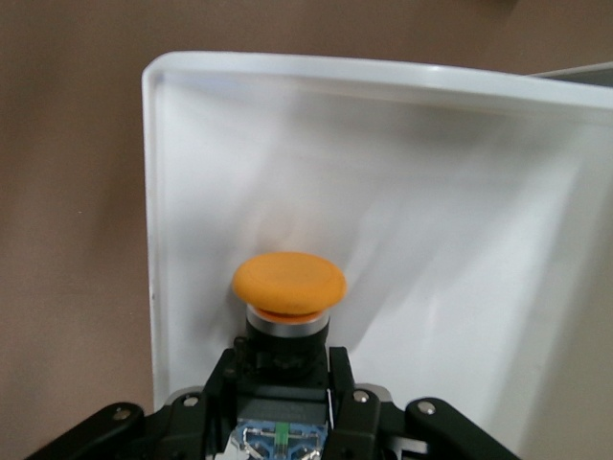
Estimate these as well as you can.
Prompt: Could you tell me how long the yellow button seen at x=282, y=283 is in the real world?
Response: About 0.038 meters

